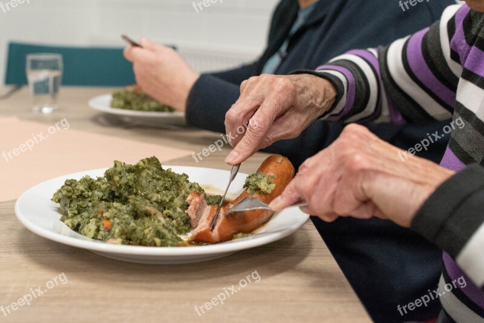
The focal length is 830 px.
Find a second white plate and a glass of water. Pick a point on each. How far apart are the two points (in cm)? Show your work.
Second white plate: at (137, 114), depth ≈ 121.7 cm
Glass of water: at (44, 80), depth ≈ 134.6 cm
Difference across the image ≈ 17.9 cm
Depth difference = 134.6 − 121.7 = 12.9 cm
Distance = √(difference across the image² + depth difference²) = √(17.9² + 12.9²) = 22.1 cm
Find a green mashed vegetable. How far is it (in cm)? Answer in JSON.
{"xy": [130, 204], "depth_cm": 75.8}
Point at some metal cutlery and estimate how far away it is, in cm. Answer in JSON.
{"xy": [223, 197], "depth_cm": 83.3}
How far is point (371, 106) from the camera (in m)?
1.13
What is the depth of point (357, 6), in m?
1.18
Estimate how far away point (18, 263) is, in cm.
72.7
